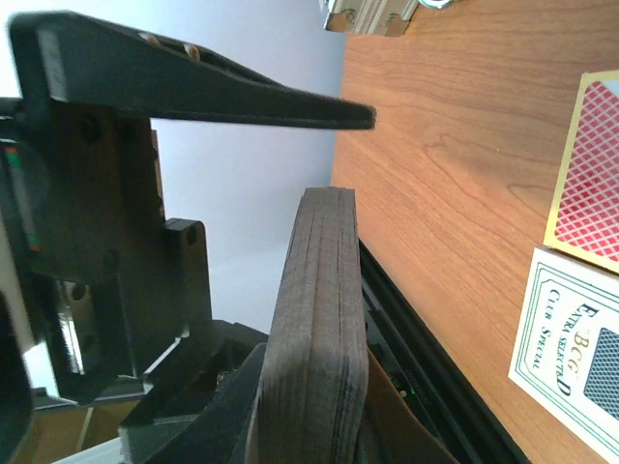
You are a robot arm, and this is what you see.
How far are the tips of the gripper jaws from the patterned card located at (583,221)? About 11.2 cm straight-line.
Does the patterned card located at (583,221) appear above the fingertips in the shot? Yes.
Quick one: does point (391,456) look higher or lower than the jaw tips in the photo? Point (391,456) is lower in the photo.
